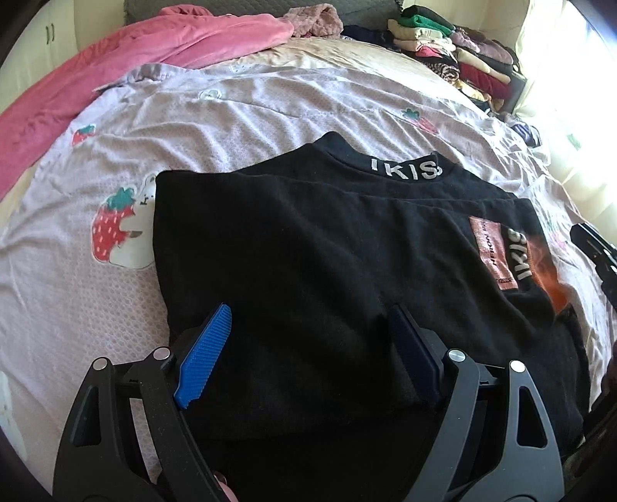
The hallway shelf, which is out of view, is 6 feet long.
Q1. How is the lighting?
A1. Bright light comes in from the upper right, leaving that corner washed out.

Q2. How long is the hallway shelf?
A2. The hallway shelf is 6 feet long.

Q3. If you measured straight from the surface at [482, 89] to the lilac strawberry-print quilt located at [251, 104] with a ruler, what would you get in centimeters? No need to be exact. Leave out the unit.
A3. 174

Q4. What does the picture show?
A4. A black garment with white lettering lies on a strawberry-print bed cover, with gripper fingers in front and a pile of folded clothes behind.

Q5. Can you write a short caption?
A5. A black top spread out on a bed, ready to be folded.

